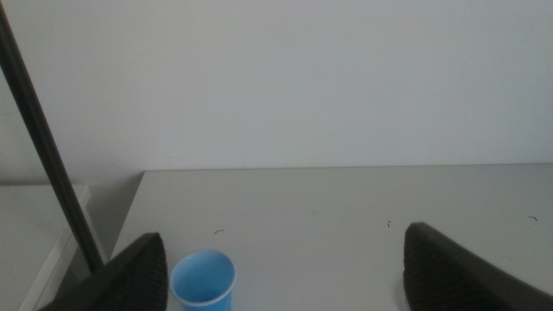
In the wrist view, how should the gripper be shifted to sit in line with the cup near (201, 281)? To center the cup near (201, 281) on the tool axis, the gripper moves 3.7 inches to the left and 9.4 inches down.
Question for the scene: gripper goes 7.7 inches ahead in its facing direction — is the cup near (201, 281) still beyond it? yes
